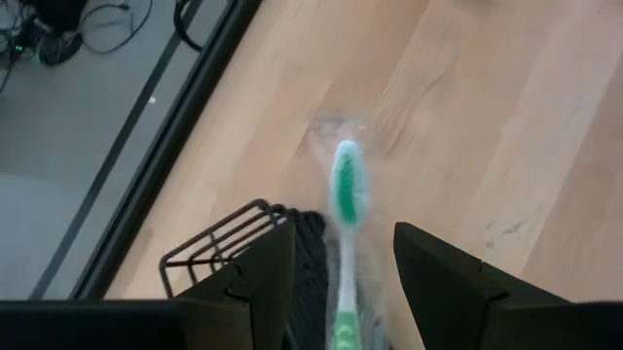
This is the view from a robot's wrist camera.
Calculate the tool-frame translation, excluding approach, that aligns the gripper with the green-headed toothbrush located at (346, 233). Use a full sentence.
The in-plane displacement from the gripper axis to the green-headed toothbrush located at (346, 233) amounts to 1.4 cm right and 6.7 cm down.
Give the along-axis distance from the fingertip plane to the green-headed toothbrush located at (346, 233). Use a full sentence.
The along-axis distance from the fingertips to the green-headed toothbrush located at (346, 233) works out to 11.6 cm.
